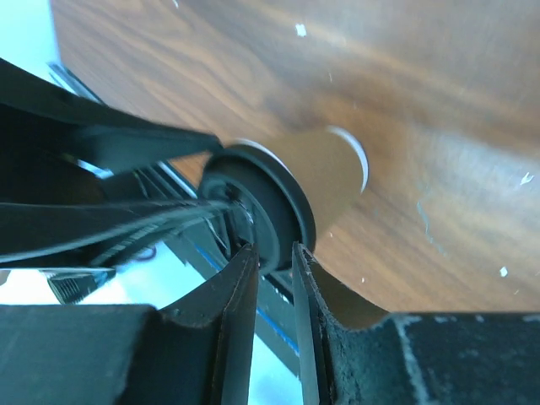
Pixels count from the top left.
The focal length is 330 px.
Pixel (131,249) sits 192 mm from the camera.
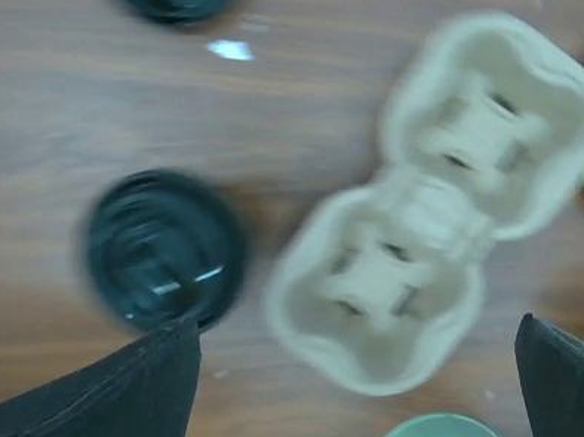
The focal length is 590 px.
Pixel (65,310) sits 416 mm from the camera.
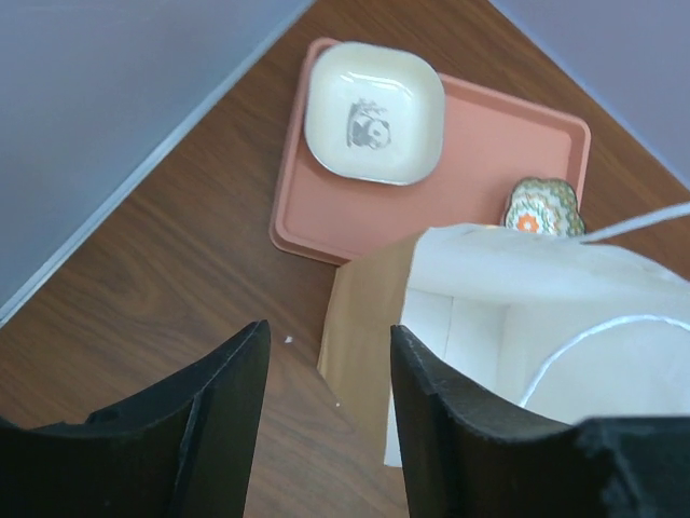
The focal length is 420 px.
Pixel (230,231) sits 448 mm from the camera.
